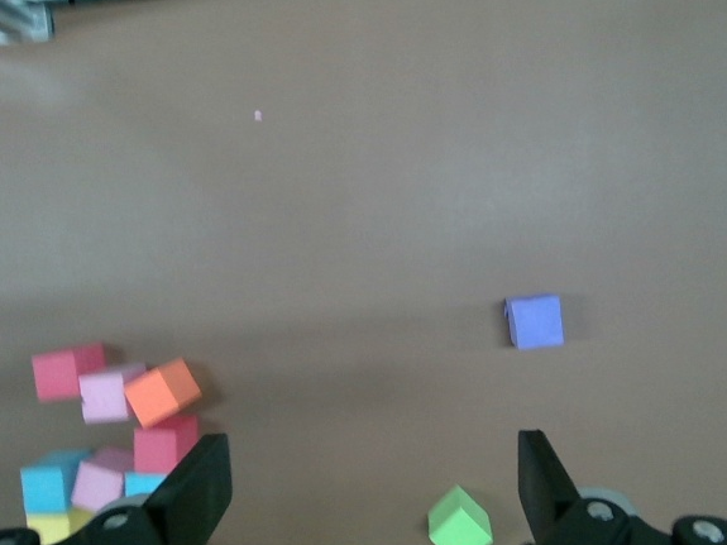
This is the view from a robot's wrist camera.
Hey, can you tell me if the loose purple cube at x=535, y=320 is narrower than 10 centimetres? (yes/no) yes
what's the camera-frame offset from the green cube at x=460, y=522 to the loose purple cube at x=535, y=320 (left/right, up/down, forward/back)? right 9.2 centimetres, up 26.7 centimetres, back 1.5 centimetres
